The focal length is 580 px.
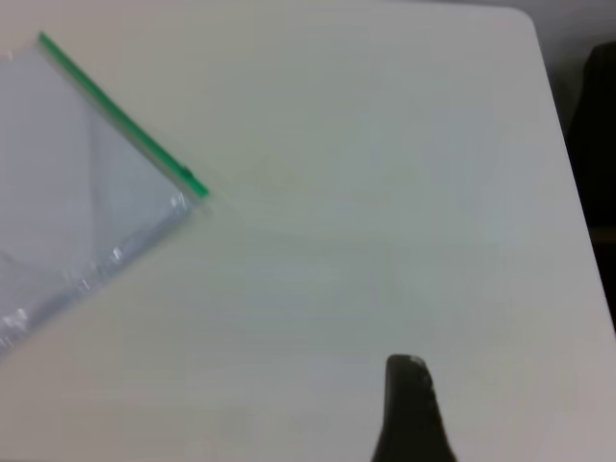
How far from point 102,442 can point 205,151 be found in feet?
0.952

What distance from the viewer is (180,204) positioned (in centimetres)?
56.6

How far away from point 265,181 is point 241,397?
214 millimetres

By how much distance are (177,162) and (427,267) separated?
0.877ft

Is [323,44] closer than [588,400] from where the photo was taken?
No

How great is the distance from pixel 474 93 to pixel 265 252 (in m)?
0.300

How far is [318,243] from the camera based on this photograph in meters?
0.544

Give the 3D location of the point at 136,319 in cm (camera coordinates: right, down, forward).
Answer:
(-14.3, 7.2, 50.6)

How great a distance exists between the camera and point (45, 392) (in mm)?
474

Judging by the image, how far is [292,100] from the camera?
63.7 centimetres

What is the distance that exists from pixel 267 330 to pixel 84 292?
0.544 ft

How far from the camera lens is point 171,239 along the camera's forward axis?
1.794ft

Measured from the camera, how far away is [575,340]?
49.8cm

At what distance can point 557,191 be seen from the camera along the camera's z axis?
22.81 inches

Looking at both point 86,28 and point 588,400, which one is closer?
point 588,400

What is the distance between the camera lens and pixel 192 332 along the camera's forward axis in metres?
0.499

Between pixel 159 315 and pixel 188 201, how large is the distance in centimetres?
11.9

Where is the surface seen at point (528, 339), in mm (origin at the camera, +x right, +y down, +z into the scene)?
(191, 87, 498)

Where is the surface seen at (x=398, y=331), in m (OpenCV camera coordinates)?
(0.082, 0.082, 0.500)

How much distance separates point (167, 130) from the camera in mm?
613
